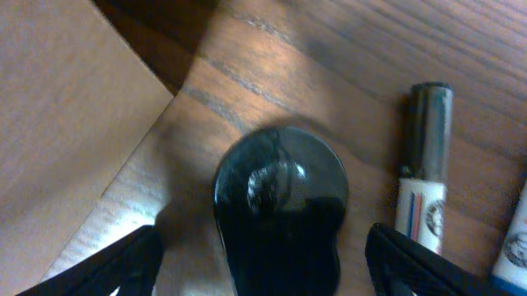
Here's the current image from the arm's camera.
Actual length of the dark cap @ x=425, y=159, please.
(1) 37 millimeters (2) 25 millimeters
(1)
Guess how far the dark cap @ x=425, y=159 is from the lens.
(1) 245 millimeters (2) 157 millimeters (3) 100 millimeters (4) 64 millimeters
(3)
